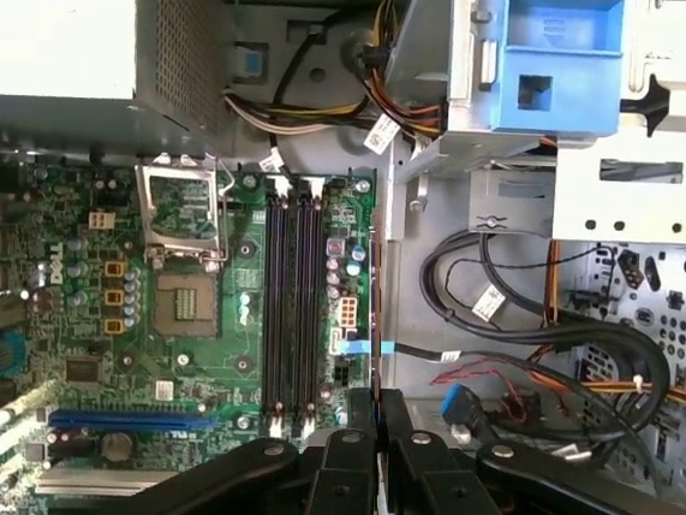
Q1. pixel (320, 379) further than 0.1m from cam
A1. Yes

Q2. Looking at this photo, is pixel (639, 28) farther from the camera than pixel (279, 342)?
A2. No

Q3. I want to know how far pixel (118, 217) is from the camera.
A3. Roughly 0.302m

